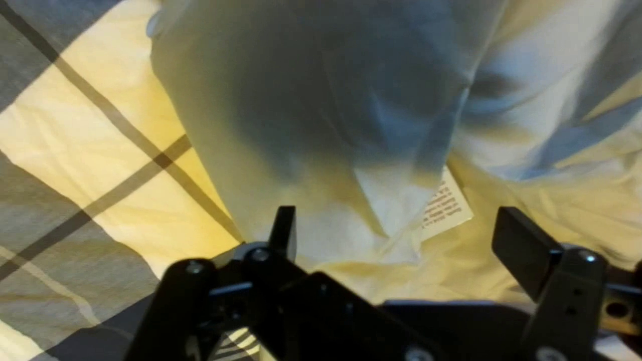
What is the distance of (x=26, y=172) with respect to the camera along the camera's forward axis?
0.245 metres

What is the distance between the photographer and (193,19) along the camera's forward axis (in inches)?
6.49

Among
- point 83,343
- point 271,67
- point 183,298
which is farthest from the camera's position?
point 83,343

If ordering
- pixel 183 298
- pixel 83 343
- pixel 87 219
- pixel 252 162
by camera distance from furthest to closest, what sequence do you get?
pixel 83 343
pixel 87 219
pixel 252 162
pixel 183 298

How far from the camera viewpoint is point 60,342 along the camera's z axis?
1.063ft

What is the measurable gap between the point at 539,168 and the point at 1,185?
34.7 cm

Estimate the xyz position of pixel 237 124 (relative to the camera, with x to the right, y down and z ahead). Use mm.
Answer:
(-44, -30, 188)

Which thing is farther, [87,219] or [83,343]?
[83,343]

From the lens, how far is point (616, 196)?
0.211 m

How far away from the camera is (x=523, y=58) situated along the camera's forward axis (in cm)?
18.7

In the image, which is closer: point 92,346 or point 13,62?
point 13,62

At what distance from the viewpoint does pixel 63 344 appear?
1.067 feet

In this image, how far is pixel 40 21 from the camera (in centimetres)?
19.9

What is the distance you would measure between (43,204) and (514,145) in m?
0.310

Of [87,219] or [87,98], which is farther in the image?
[87,219]

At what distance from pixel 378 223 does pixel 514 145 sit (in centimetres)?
9.0

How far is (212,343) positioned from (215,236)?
0.166 m

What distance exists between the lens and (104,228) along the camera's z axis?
26.6 centimetres

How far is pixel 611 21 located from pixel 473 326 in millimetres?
184

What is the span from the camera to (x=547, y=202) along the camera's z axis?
217mm

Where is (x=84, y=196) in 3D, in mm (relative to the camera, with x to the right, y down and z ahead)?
(-165, 10, 253)

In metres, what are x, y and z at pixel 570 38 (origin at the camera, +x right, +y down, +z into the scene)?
(0.124, -0.072, 0.185)

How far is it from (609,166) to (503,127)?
0.218 ft
